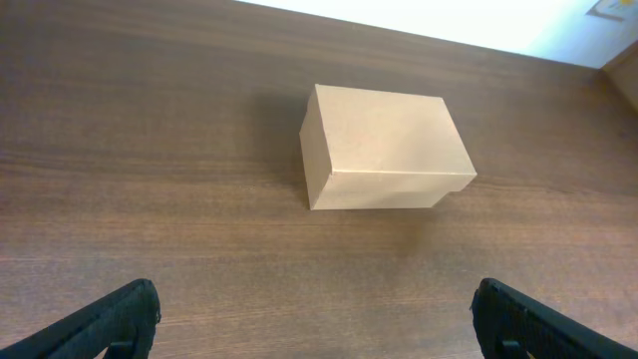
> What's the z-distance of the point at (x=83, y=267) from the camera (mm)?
333 mm
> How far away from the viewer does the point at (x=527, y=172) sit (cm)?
60.4 cm
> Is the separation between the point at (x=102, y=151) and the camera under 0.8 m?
yep
